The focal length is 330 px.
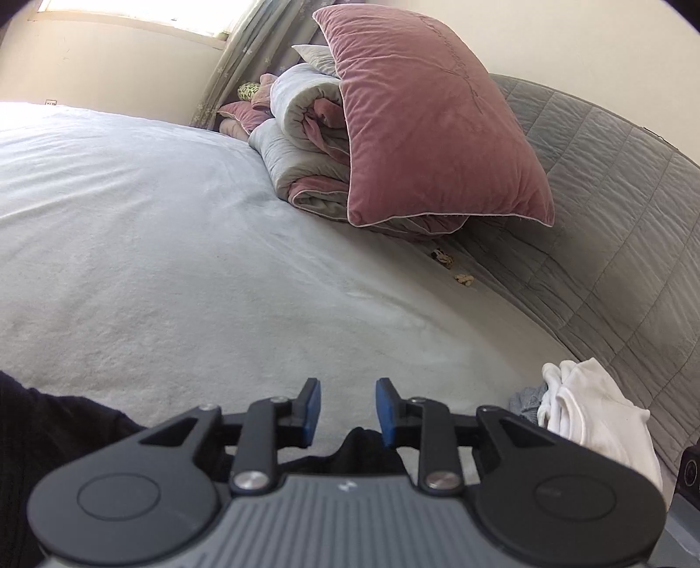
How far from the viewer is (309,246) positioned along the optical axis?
43.3 centimetres

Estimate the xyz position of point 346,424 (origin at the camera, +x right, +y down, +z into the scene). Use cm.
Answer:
(-0.1, 7.7, 20.7)

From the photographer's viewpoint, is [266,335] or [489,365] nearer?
[266,335]

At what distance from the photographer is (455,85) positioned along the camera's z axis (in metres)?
0.454

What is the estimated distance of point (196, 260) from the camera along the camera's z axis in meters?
0.283

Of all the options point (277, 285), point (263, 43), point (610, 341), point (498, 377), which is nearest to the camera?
point (277, 285)

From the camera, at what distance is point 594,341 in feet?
1.818

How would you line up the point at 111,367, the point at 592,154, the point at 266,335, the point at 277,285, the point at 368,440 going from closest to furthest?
the point at 111,367 → the point at 368,440 → the point at 266,335 → the point at 277,285 → the point at 592,154

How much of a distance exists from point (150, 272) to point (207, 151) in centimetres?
57.1

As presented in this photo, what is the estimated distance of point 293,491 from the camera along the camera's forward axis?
60 millimetres

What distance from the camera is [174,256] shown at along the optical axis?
0.271 m

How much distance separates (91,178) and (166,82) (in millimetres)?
1676

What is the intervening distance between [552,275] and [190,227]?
72.0 centimetres

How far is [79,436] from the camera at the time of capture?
0.101 m

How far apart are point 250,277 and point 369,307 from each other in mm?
135

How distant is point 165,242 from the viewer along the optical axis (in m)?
0.284

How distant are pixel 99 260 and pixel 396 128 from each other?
439 millimetres

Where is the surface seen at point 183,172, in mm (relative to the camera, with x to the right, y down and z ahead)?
(-279, -233, 476)

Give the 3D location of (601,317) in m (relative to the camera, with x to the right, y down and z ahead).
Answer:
(0.549, 0.020, 0.550)

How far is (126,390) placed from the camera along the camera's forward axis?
14.6cm

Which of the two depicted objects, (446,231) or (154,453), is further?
(446,231)

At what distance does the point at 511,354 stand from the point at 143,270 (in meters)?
0.473

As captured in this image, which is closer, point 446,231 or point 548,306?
point 548,306
